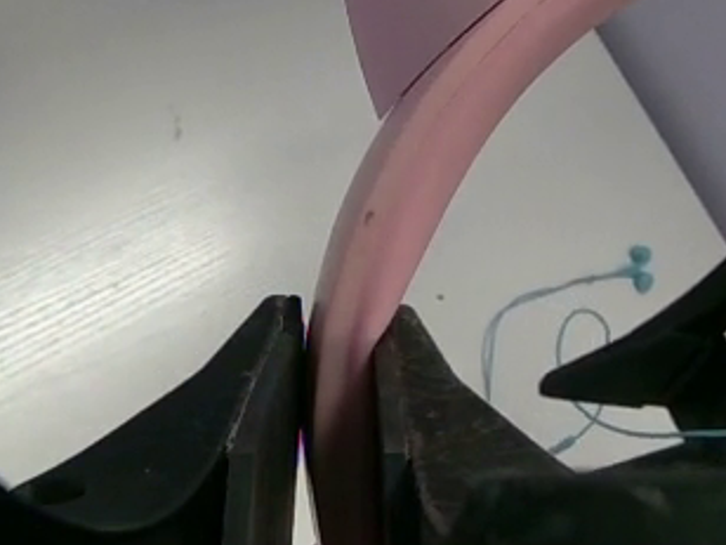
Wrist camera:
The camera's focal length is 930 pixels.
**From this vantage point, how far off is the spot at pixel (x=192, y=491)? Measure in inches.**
The camera is 2.8 in from the spot at pixel (x=192, y=491).

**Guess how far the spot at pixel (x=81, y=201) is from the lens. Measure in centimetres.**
It's roughly 60.3 cm from the lens.

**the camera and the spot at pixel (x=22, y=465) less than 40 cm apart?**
Nope.

